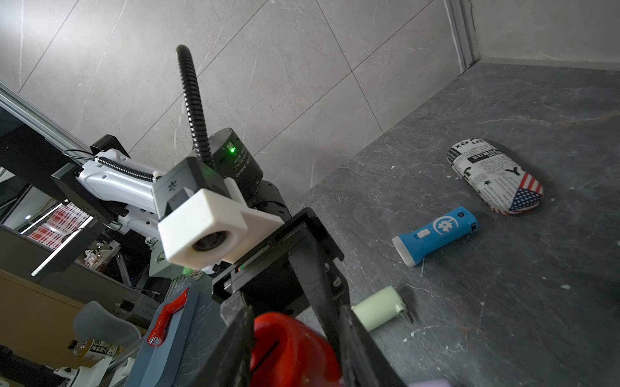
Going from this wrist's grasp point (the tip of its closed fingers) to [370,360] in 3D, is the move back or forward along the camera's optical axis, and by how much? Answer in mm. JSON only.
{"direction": "back", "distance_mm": 31}

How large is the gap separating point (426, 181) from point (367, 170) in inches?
6.37

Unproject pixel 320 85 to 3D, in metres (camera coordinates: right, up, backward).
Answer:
(0.062, 0.288, -0.618)

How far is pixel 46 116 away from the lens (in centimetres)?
57.4

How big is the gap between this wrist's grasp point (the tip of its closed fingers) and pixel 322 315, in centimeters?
3.7

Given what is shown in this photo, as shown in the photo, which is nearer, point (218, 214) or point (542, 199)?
point (218, 214)

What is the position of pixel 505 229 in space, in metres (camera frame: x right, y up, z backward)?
(0.287, -0.046, -0.300)

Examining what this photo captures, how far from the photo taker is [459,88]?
1.777 ft

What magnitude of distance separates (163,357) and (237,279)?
66.2 cm

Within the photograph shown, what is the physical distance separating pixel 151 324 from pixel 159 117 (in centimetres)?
60.7

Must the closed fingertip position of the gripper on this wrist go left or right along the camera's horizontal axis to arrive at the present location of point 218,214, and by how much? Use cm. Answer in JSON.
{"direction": "left", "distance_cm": 3.9}

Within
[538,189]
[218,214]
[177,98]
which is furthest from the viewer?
[177,98]

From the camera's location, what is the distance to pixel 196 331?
60.1 centimetres

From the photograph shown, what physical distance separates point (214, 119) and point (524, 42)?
0.751 meters

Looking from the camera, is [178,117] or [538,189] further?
[178,117]

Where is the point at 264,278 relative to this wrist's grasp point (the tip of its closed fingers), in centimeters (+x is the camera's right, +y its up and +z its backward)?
(-2.6, -0.7, -6.4)

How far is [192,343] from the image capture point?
22.79 inches

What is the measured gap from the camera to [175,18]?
0.506 m

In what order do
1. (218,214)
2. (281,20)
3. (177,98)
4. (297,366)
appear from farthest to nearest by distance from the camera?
(177,98)
(281,20)
(218,214)
(297,366)

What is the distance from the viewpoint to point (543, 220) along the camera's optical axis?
28.0 cm

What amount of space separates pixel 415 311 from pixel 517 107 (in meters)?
0.403

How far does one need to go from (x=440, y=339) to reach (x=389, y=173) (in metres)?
0.327

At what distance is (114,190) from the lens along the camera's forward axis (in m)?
0.304

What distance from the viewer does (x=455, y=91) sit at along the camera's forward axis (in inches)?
21.40

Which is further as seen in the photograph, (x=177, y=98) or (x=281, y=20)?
(x=177, y=98)

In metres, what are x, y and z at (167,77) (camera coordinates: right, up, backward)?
(-0.339, 0.280, -0.561)

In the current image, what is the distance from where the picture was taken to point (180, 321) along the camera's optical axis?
0.620 meters
